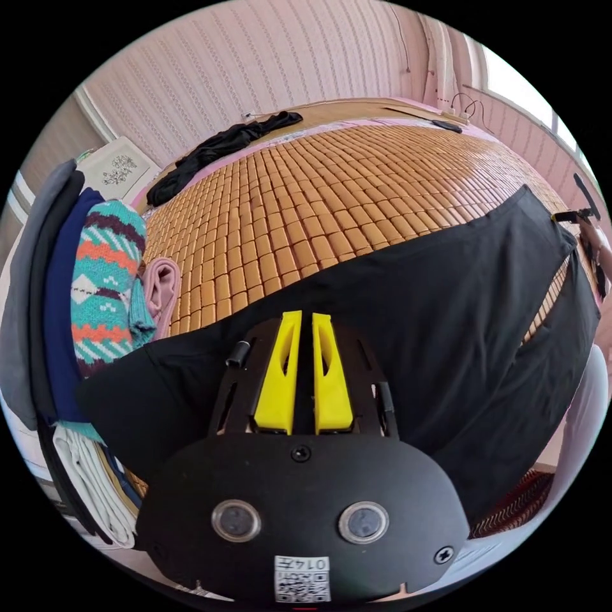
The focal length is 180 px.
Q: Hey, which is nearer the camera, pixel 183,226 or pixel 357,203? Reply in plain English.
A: Pixel 357,203.
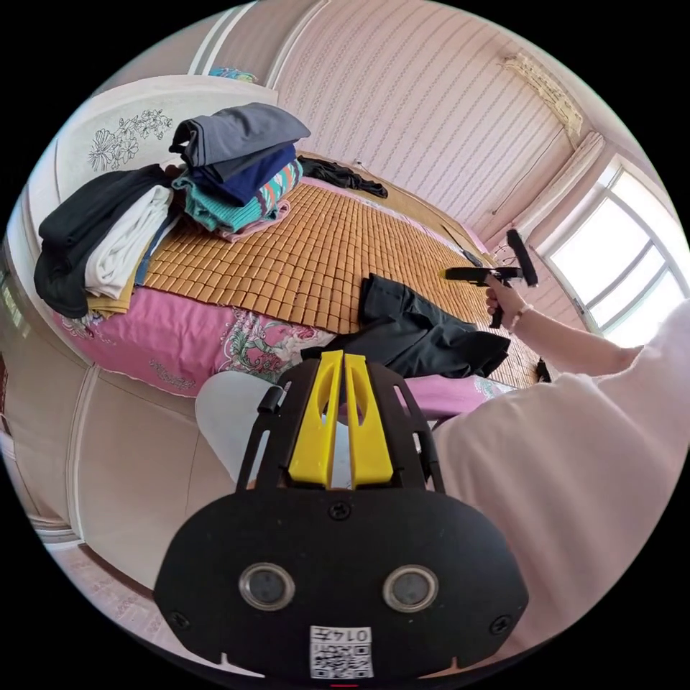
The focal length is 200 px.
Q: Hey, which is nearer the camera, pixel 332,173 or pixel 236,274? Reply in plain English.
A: Pixel 236,274.
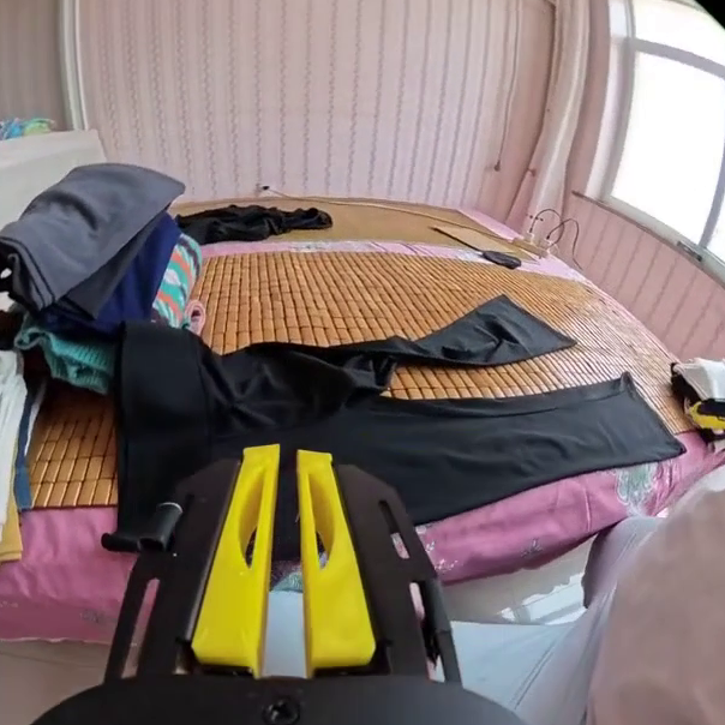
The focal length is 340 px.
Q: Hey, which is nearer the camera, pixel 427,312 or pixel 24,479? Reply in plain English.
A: Pixel 24,479.
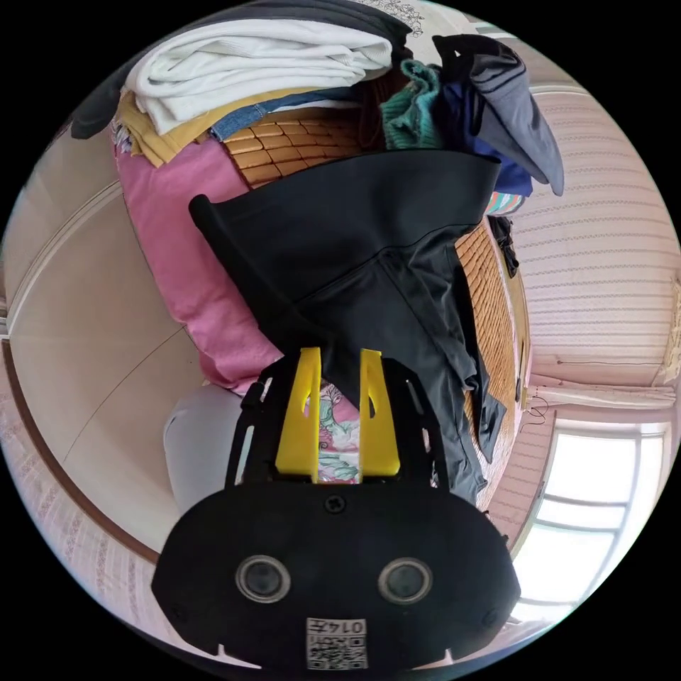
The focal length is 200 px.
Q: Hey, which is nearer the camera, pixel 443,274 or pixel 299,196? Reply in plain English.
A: Pixel 299,196.
